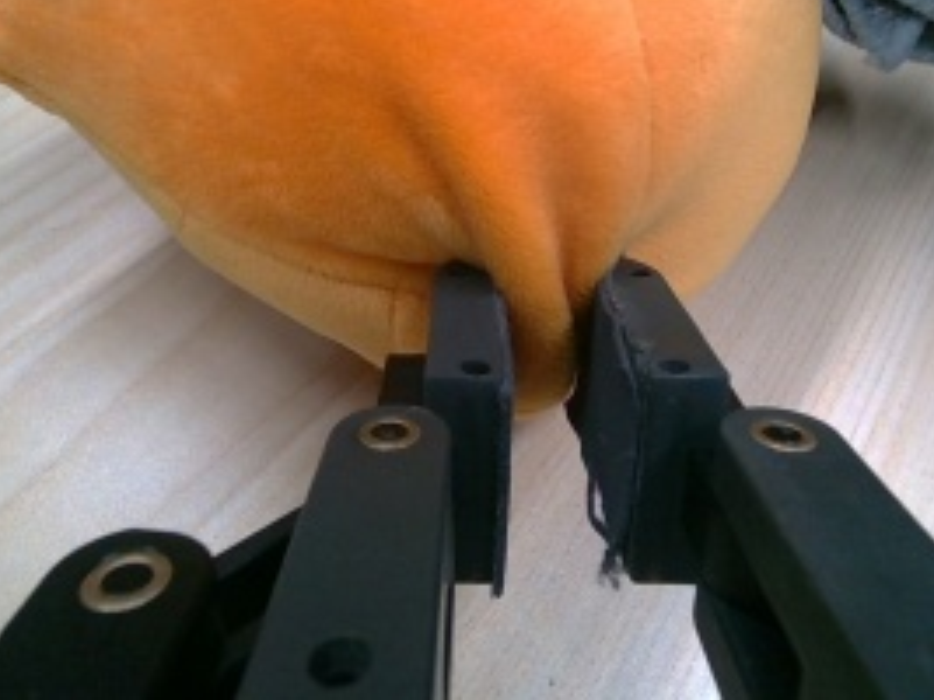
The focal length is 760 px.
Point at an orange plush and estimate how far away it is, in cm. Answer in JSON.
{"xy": [435, 71], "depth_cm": 9.4}
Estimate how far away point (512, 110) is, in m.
0.083
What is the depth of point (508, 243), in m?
0.090
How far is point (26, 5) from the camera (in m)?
0.099
